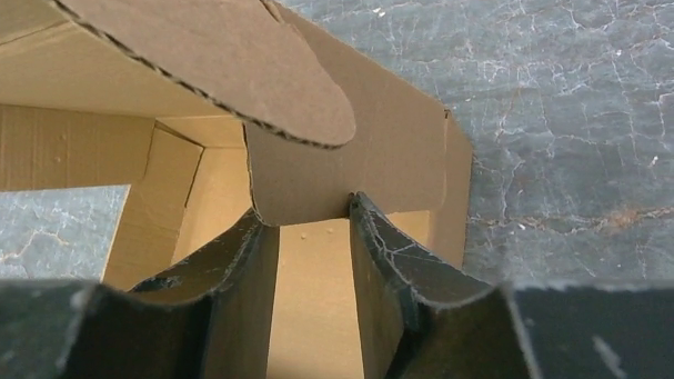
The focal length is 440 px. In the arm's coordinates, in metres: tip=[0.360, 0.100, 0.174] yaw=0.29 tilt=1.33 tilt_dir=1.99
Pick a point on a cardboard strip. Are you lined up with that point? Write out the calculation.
Cardboard strip: pixel (19, 149)
Where the gripper would land if lowered straight down: (433, 266)
Error right in the image ≈ -0.215 m
Error up in the image ≈ 0.067 m
Image right, in the arm's axes = (cos(yaw), sin(yaw)) = (cos(0.29), sin(0.29)) = (0.958, 0.286)
Image up, in the arm's axes = (-sin(yaw), cos(yaw)) = (-0.286, 0.958)
Move = error right · image right + error up · image up = -0.215 · (0.958, 0.286) + 0.067 · (-0.286, 0.958) = (-0.225, 0.003) m
Goal = tip + move = (0.360, 0.100) + (-0.225, 0.003) = (0.135, 0.103) m
Length of the move = √((-0.225)² + 0.003²) = 0.225 m
Lined up (within 0.02 m)? 0.225 ≥ 0.02, so no
